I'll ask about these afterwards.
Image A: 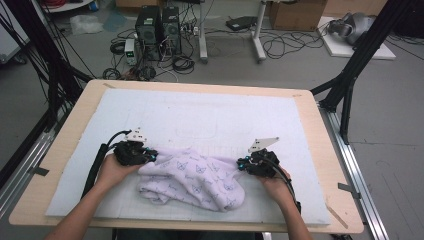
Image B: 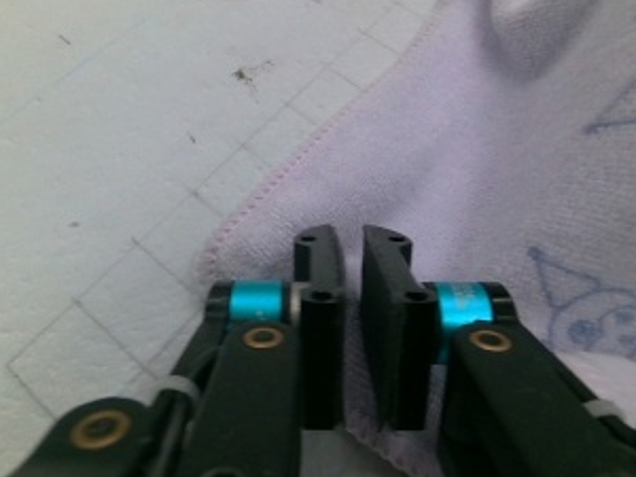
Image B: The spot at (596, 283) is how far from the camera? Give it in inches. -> I'd estimate 3.7 inches.
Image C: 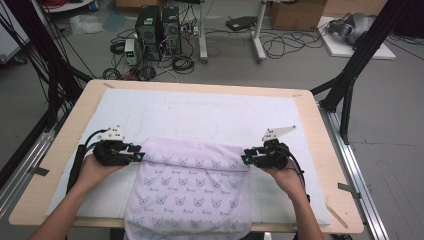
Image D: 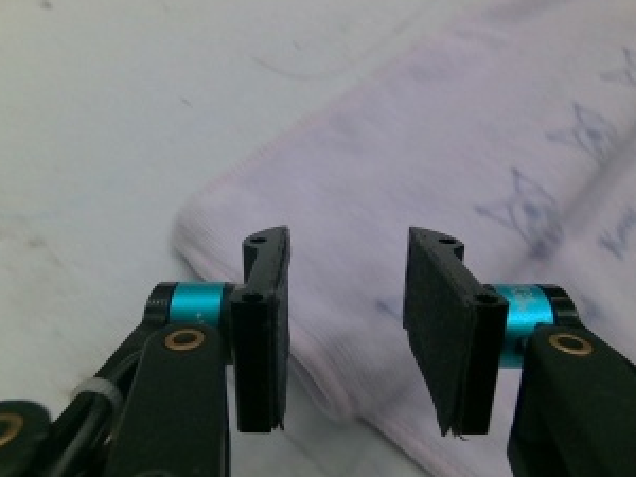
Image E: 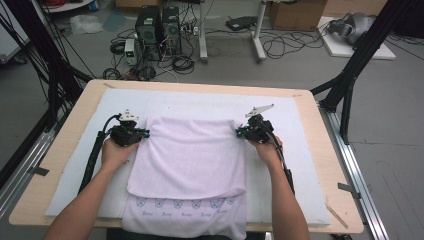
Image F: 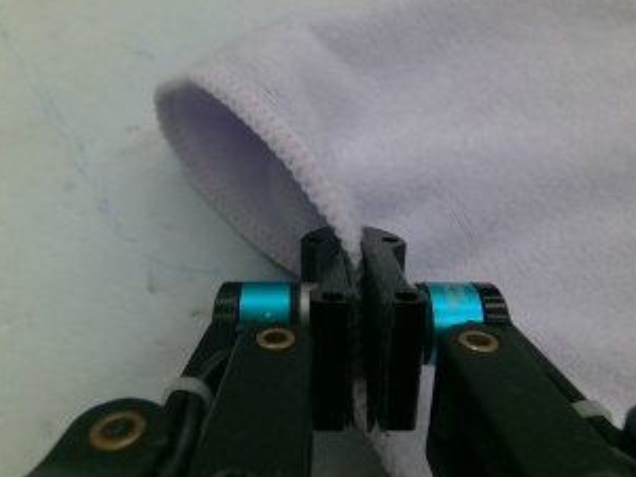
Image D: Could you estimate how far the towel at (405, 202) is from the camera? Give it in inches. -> 7.0 inches.
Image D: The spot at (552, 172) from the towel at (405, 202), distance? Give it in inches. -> Somewhere around 2.7 inches.
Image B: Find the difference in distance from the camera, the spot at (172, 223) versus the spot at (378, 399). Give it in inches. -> It's 1.3 inches farther away.
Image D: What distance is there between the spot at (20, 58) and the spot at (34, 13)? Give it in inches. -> Straight line: 1.4 inches.
